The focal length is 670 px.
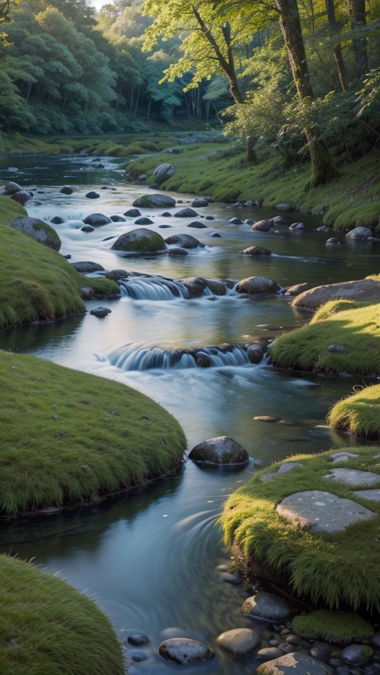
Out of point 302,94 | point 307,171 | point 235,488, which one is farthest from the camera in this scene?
point 307,171

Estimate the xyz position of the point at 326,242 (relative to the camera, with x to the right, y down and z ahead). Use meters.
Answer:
(5.03, -3.50, 24.45)

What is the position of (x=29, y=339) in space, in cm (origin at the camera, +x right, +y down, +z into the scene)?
(-316, 5, 1309)

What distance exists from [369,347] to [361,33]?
16342 mm

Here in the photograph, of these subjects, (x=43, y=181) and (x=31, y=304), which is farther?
(x=43, y=181)

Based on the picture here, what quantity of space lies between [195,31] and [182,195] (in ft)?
30.0

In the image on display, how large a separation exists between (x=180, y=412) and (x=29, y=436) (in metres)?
3.21

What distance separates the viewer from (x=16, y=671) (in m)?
3.30

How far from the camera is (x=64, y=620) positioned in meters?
3.78

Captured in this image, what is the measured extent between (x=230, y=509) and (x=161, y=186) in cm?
3998

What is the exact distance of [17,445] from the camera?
662cm

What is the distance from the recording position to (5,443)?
6.59 m

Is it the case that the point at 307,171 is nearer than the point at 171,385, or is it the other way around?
the point at 171,385

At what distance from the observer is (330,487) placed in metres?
5.70

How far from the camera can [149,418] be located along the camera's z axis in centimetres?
816

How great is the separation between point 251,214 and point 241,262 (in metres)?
10.9

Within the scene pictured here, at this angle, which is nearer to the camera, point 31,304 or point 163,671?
point 163,671

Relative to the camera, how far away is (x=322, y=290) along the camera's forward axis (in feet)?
51.5

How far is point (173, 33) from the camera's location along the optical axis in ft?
118

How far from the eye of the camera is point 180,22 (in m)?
38.2

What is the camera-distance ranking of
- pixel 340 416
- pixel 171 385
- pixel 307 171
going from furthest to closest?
pixel 307 171, pixel 171 385, pixel 340 416

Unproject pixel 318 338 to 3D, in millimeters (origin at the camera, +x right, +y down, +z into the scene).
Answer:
(2248, 17, 11664)

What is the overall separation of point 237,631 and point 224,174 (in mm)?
39298
